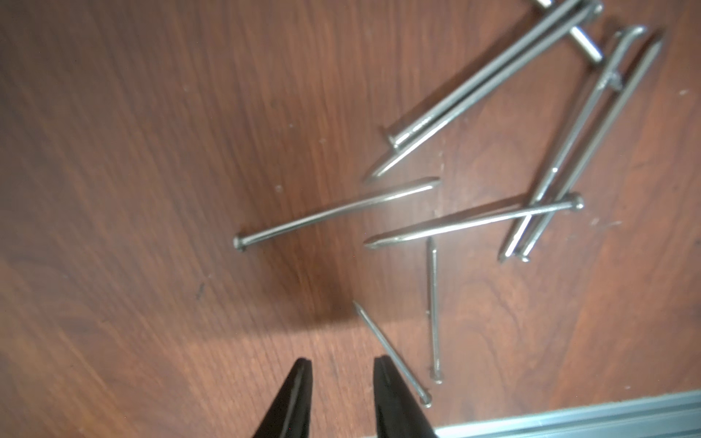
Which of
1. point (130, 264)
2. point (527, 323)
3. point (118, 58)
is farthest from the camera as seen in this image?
point (527, 323)

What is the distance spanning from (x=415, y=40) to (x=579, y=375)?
18.5 cm

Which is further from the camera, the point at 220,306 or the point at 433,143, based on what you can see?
the point at 220,306

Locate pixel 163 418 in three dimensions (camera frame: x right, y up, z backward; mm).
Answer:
(-101, -102, -134)

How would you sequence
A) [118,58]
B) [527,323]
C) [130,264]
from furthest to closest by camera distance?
1. [527,323]
2. [130,264]
3. [118,58]

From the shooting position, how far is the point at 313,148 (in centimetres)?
8.2

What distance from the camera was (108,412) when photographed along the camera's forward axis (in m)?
0.129

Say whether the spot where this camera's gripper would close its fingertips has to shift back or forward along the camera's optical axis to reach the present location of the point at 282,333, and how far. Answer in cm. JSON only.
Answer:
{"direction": "forward", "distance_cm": 1.8}

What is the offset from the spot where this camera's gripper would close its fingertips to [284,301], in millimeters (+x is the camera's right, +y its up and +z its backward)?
(-27, 18, -11)

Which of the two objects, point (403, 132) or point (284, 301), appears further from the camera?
point (284, 301)

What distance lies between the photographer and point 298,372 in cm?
8.2

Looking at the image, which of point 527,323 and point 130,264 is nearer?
point 130,264

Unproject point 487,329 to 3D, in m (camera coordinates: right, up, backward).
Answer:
(0.069, -0.050, -0.120)

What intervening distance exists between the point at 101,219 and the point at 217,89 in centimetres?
6.2

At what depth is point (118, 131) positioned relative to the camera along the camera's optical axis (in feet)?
0.252

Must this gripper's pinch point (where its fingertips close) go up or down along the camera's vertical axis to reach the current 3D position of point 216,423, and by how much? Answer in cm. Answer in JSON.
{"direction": "down", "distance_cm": 5.7}

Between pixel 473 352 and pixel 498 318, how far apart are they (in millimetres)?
23

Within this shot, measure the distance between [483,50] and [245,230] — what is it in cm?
9.6

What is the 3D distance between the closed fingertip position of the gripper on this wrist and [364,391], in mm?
54

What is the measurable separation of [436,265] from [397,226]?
0.079ft

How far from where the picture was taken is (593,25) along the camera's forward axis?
2.83 inches

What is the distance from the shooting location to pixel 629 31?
7.2cm

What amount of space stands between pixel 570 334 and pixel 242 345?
0.535ft

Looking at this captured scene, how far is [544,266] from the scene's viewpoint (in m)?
0.107

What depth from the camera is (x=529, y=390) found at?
0.141 metres

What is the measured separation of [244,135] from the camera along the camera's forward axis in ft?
0.260

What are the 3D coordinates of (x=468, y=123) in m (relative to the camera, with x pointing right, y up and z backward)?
(0.041, 0.030, -0.081)
